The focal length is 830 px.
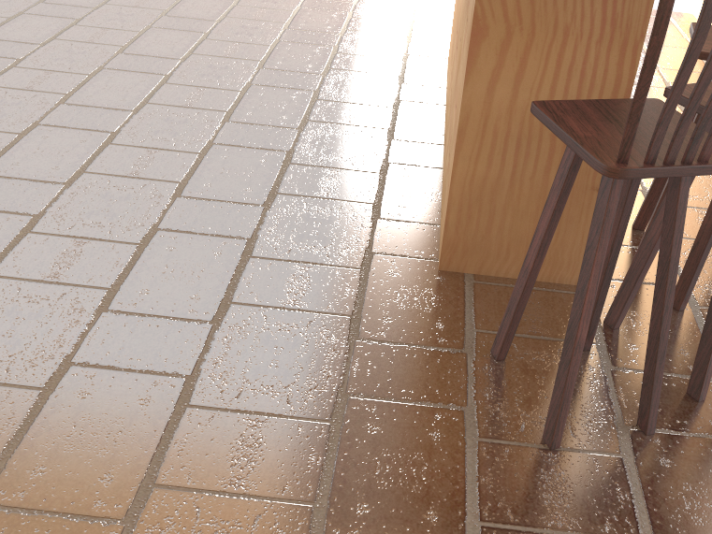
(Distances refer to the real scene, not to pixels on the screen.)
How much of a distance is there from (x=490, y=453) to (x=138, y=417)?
973 mm

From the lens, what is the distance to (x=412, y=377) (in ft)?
8.27

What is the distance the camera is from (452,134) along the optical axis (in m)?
3.16

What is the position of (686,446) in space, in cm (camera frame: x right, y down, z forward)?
(94, 51, 233)

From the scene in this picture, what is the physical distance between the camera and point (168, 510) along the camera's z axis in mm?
2038

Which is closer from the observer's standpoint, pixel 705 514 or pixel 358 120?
pixel 705 514

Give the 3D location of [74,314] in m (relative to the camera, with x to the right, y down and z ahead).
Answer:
(-0.90, 0.15, 2.69)

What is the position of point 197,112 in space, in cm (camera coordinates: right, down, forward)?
(-79, -77, 417)

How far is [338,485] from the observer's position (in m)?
2.13

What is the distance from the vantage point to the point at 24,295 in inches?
109

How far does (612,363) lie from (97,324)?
5.39 ft

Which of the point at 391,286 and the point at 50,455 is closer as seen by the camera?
the point at 50,455

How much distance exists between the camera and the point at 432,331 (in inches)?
107

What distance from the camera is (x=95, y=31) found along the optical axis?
5.15 metres

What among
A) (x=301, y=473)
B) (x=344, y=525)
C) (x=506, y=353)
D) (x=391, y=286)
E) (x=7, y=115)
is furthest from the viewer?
(x=7, y=115)

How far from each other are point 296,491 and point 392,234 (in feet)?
4.51

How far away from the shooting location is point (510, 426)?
7.73ft

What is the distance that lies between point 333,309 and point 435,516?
0.92m

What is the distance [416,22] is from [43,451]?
444 cm

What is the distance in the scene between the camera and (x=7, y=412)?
7.52 ft

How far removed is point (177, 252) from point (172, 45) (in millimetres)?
2398

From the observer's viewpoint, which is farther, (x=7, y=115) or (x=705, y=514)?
(x=7, y=115)

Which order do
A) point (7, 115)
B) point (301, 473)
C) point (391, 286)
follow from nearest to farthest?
1. point (301, 473)
2. point (391, 286)
3. point (7, 115)
